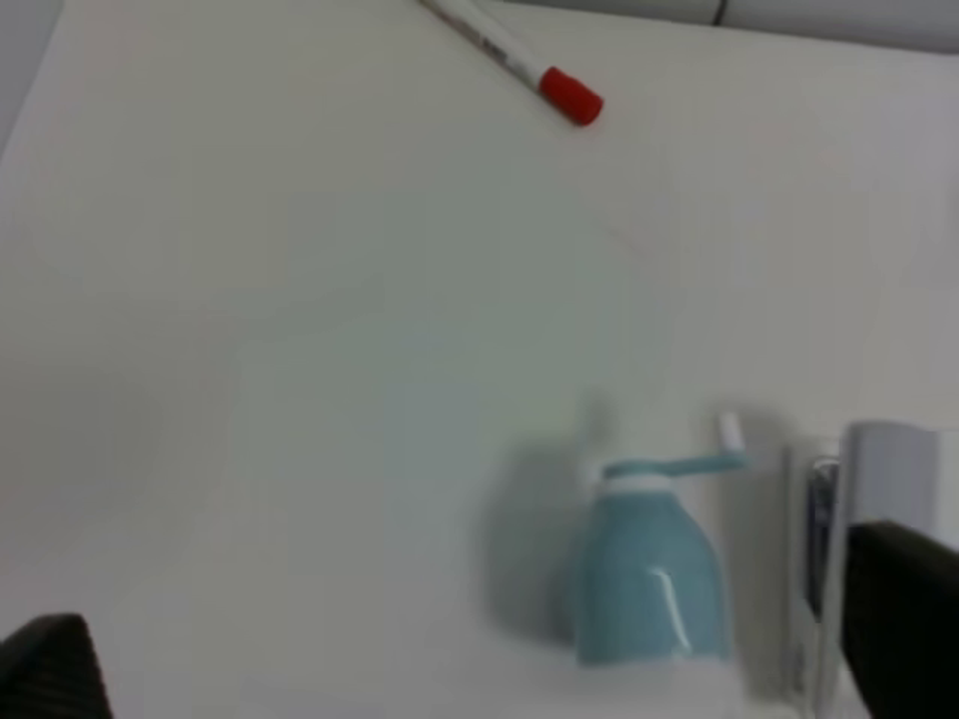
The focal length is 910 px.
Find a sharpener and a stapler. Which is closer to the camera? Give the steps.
Sharpener: at (648, 575), depth ≈ 35.1 cm
Stapler: at (832, 541), depth ≈ 39.1 cm
Compare the depths: 35.1 < 39.1
Closer to the camera: sharpener
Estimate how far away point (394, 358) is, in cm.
47.4
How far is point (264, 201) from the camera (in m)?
0.513
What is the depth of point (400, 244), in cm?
50.2
